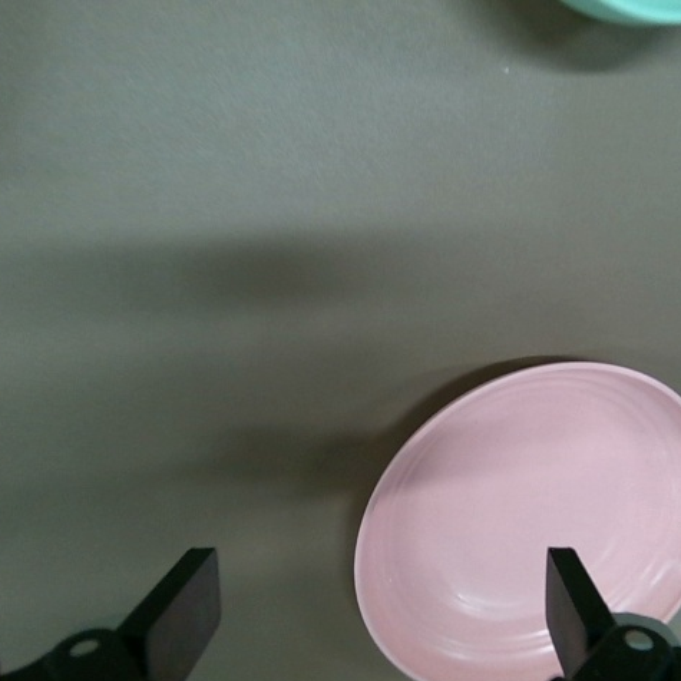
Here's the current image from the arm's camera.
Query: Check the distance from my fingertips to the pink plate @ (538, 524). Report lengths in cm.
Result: roughly 16.0 cm
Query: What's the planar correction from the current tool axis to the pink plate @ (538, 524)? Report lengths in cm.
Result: 7.5 cm right; 4.4 cm down
